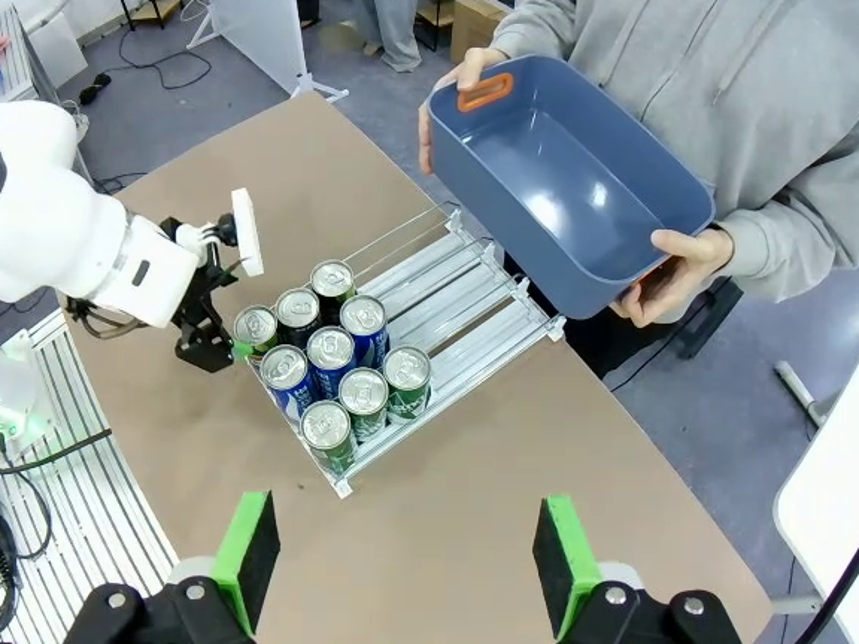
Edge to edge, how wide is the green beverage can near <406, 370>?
1.7 inches
